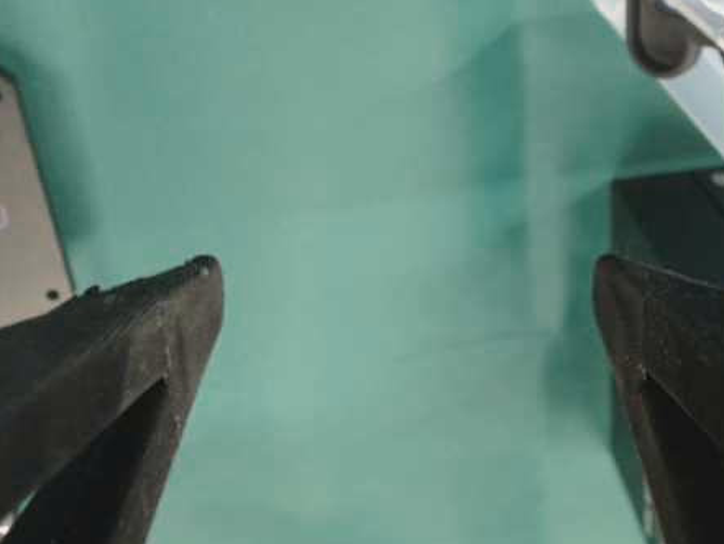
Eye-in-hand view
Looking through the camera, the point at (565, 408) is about 45.8 cm away.
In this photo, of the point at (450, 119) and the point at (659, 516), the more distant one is the point at (450, 119).
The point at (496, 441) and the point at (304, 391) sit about 9.0 cm from each other.
